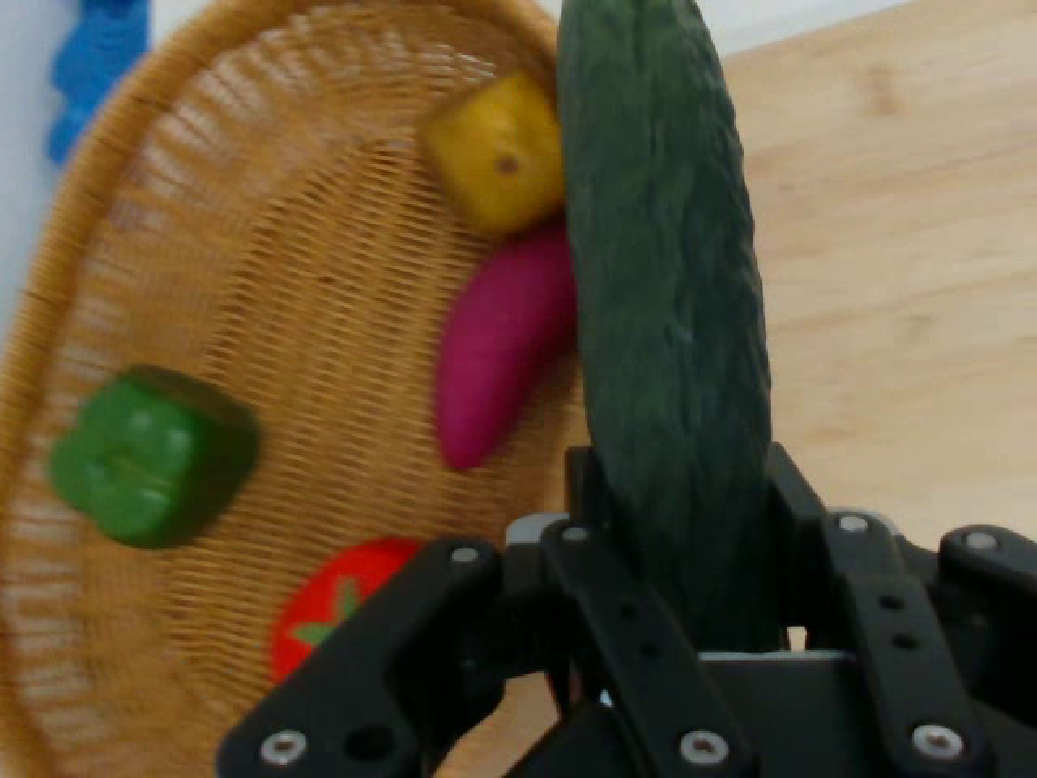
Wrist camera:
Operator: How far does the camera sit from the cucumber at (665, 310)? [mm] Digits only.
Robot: 160
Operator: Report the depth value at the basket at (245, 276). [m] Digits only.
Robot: 0.471
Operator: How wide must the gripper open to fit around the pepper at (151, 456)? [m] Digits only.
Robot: 0.073
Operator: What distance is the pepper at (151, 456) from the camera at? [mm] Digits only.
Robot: 383
